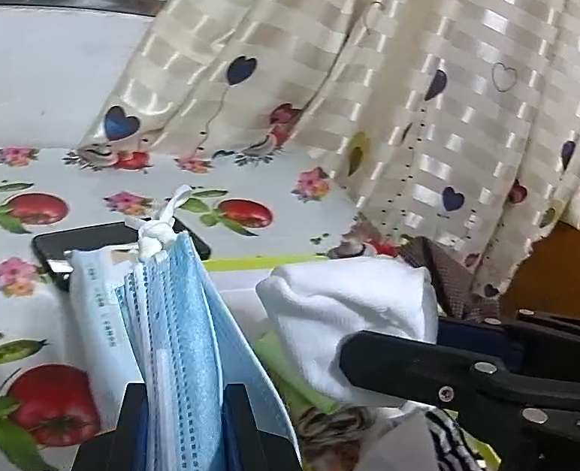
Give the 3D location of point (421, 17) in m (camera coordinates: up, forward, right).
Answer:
(0.326, 0.627, 0.213)

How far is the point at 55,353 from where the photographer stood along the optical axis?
11.15 inches

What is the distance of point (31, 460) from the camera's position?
0.210 meters

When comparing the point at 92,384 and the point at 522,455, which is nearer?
the point at 522,455

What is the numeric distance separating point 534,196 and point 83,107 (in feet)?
2.838

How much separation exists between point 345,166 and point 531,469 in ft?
2.279

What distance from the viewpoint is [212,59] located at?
0.547 m

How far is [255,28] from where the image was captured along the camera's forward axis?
523 millimetres

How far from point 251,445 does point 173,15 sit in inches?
21.74

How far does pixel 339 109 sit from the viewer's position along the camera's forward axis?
70.7 cm

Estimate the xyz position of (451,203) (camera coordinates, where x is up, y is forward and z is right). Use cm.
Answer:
(6.7, 89.4, 32.9)

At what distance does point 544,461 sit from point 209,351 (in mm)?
87

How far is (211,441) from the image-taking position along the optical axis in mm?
99

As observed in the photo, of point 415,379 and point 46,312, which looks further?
point 46,312

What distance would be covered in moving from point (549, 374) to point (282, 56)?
1.701ft

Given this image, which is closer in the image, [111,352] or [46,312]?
[111,352]

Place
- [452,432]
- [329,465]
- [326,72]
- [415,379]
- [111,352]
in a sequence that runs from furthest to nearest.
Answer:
[326,72] → [452,432] → [329,465] → [111,352] → [415,379]

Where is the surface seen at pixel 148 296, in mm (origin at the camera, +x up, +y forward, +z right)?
(-16, 118, -38)

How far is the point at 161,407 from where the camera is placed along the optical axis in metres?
0.101

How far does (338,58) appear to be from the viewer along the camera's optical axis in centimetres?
62.3

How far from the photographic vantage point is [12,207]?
1.363 ft

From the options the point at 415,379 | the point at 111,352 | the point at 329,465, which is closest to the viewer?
the point at 415,379

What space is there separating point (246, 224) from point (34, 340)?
0.988ft
